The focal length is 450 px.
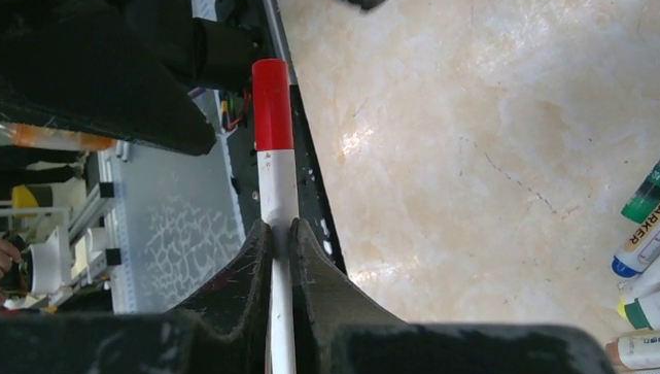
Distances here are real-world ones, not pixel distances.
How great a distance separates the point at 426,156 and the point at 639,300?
13.7 centimetres

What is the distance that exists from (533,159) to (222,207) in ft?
1.07

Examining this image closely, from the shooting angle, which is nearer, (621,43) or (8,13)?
(8,13)

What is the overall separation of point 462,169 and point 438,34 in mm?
87

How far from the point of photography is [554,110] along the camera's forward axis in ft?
0.77

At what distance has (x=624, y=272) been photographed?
0.21 m

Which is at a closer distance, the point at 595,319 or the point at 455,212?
the point at 595,319

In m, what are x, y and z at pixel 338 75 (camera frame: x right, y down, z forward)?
(0.006, -0.088, 0.351)

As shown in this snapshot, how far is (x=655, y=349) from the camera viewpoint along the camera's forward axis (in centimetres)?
19.8

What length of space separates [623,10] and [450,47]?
0.298ft

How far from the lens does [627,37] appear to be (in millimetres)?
210

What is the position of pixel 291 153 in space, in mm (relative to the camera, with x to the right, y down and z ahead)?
(-13, -11, 143)

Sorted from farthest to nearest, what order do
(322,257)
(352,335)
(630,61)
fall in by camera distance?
(630,61), (322,257), (352,335)

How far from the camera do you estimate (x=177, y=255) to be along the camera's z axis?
0.56m

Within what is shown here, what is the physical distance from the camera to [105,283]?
0.78 m

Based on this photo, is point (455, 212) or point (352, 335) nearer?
point (352, 335)

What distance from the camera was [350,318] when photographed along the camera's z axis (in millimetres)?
76

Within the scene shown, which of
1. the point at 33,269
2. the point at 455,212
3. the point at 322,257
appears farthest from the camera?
the point at 33,269

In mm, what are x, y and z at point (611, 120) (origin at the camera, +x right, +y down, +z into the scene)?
(132, -32, 216)

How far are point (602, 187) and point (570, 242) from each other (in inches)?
1.23

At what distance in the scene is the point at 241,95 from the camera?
1.404ft

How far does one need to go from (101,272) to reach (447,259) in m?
0.66

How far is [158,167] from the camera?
61.1 centimetres
